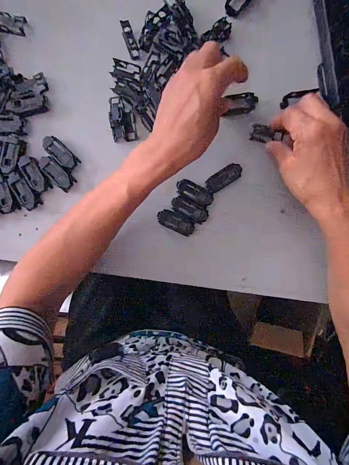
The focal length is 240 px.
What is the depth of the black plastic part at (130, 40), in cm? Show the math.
Opposite edges: (122, 20), (137, 60)
Real span ~ 5.5 cm
Span in the image = sqrt((137 - 122)**2 + (60 - 20)**2) = 43 px
Depth = focal length * real span / span in the image = 240 * 5.5 / 43 = 30.7 cm
